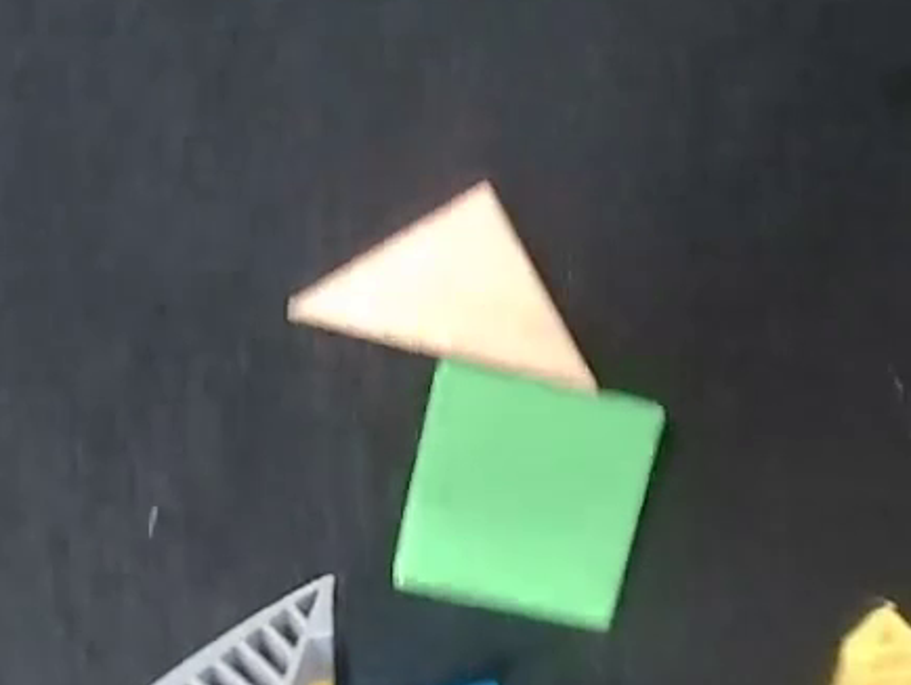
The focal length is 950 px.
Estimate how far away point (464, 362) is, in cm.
14.4
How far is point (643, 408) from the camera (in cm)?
14.5
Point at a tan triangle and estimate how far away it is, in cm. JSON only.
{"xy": [448, 288], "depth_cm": 14.3}
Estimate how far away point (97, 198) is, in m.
0.143
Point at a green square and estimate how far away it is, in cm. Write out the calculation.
Pixel: (527, 488)
Edge pixels: (414, 471), (636, 519)
Size in pixels = sqrt((636 - 414)^2 + (519 - 471)^2) = 227 px
Actual size: about 3.5 cm
Depth = focal length * actual size / size in pixels = 950 * 3.5 / 227 = 14.6 cm
